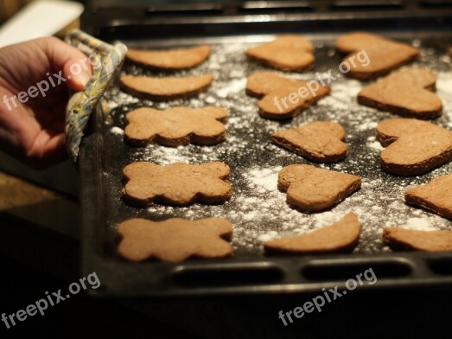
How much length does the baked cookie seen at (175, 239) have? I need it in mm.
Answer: ~78mm
